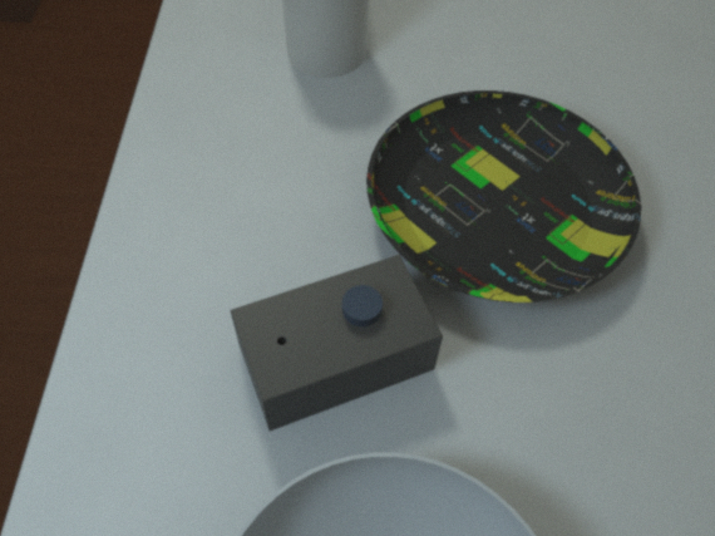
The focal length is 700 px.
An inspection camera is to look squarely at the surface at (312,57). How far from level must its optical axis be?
1 degree
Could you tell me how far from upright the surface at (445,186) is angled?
90 degrees
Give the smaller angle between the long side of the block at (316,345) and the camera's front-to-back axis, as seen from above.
66 degrees
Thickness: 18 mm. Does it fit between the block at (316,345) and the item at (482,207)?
No
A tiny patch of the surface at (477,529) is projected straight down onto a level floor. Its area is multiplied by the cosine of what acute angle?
45 degrees
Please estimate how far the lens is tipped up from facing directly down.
34 degrees
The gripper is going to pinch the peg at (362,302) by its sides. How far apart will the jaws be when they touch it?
21 mm
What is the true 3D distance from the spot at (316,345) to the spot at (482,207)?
157 mm
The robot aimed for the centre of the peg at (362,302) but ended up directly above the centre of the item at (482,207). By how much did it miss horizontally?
133 mm
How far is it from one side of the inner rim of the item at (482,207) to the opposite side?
162 mm
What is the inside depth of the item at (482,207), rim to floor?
17 mm
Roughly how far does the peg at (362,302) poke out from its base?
7 mm
